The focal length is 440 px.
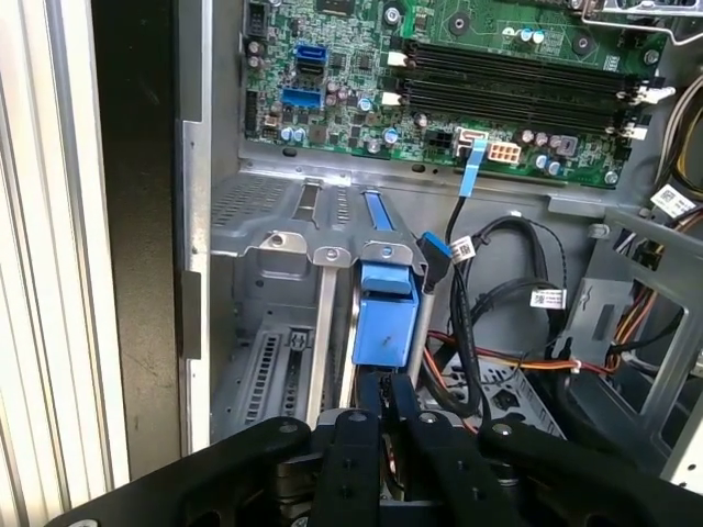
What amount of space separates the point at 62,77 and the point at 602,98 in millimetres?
281

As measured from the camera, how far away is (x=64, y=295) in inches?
5.15

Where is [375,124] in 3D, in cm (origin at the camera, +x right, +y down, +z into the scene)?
(1.4, -9.0, 27.0)

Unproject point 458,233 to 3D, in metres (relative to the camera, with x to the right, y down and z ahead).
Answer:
(0.076, -0.025, 0.312)

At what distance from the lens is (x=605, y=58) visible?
0.260 m

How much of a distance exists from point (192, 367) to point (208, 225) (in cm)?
5.2

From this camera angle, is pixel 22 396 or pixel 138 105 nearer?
pixel 138 105

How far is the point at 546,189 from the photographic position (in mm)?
299

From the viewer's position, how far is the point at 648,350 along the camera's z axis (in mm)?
266

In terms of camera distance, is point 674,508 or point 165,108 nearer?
point 674,508

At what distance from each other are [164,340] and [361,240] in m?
0.077

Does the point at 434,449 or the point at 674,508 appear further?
the point at 434,449

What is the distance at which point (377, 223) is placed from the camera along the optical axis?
0.198 meters

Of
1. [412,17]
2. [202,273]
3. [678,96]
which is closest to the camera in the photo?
[202,273]

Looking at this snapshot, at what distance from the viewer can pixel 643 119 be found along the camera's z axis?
0.846 ft

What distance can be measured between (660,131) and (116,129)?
0.325m

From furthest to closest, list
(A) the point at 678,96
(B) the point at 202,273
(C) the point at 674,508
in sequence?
(A) the point at 678,96 > (B) the point at 202,273 > (C) the point at 674,508

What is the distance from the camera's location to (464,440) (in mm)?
101

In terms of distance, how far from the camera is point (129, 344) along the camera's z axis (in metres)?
0.139

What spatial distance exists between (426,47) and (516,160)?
8.7 centimetres

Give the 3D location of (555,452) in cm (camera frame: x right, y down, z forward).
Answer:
(4.5, 4.1, 9.6)

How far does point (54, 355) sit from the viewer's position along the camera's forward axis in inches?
5.44

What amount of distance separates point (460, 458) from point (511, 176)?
0.772ft
